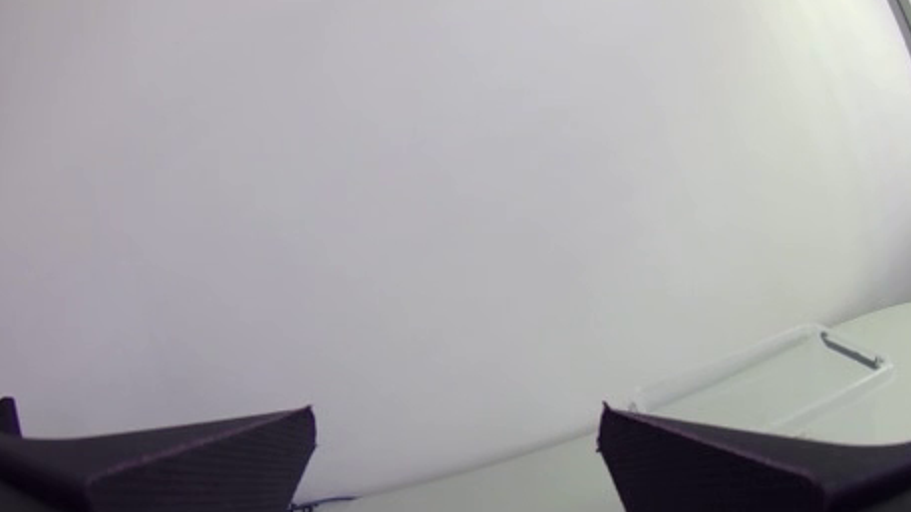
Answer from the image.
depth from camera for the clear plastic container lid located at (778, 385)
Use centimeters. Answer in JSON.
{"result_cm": 65.9}

